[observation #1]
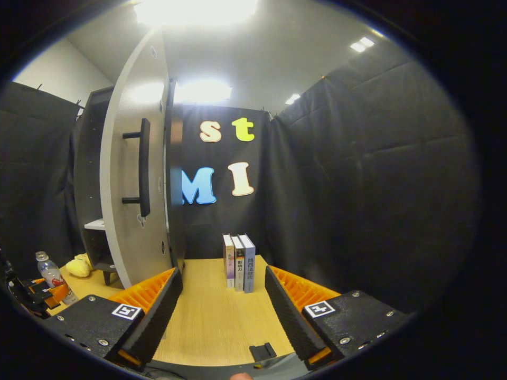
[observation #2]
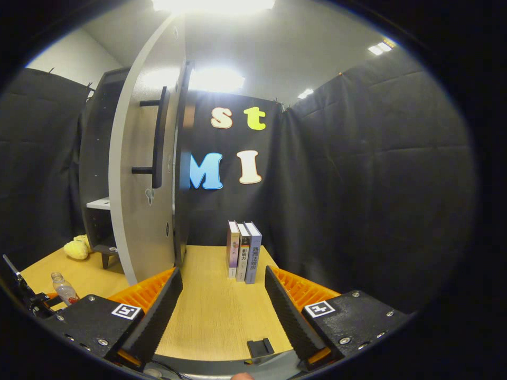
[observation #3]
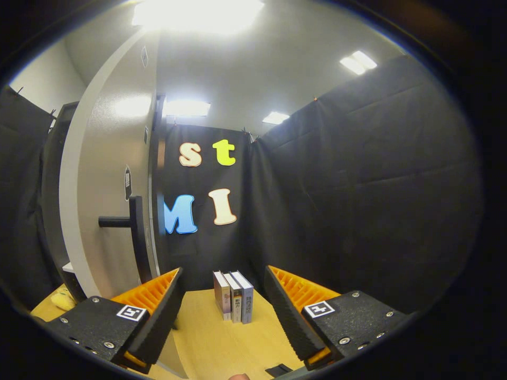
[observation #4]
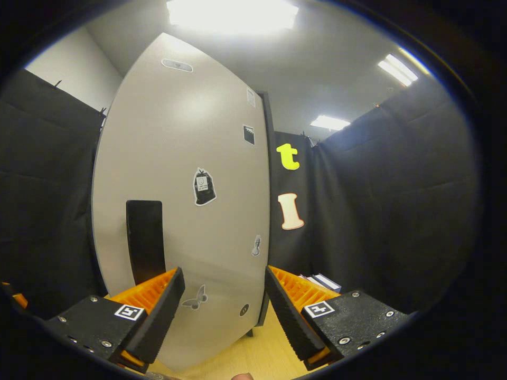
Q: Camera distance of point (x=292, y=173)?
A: 133.6cm
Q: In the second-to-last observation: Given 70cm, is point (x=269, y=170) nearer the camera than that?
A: no
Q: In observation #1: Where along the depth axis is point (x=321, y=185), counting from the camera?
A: 89.8cm
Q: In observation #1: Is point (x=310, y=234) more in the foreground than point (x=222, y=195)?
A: yes
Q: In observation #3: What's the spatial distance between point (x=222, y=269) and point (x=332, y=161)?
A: 103.9cm
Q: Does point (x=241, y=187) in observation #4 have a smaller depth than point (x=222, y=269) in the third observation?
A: yes
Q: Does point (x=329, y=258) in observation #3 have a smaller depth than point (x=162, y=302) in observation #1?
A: no
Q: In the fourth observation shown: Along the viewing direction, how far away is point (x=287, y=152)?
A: 140.2cm
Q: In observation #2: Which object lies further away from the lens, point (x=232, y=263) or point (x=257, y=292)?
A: point (x=232, y=263)
